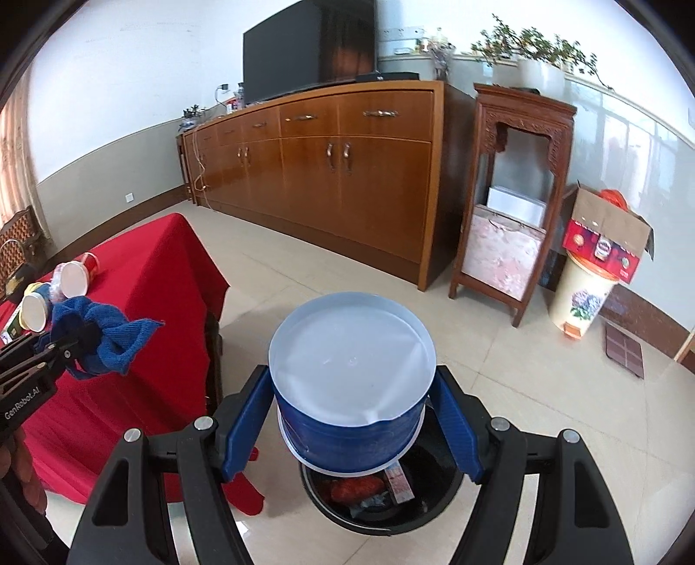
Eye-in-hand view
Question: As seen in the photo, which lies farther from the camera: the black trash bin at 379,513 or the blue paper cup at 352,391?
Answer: the black trash bin

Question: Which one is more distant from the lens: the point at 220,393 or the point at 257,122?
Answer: the point at 257,122

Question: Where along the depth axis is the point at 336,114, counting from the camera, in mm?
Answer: 839mm

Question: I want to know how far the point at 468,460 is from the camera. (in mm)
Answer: 67mm

